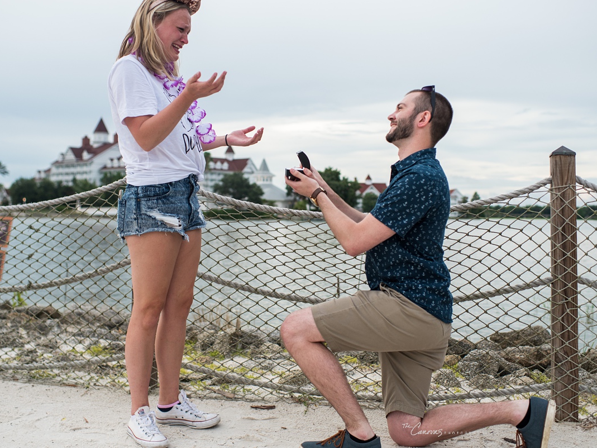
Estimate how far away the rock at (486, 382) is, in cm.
329.7
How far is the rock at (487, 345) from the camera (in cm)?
433.6
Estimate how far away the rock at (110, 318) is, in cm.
564.5
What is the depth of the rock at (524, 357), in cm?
393.0
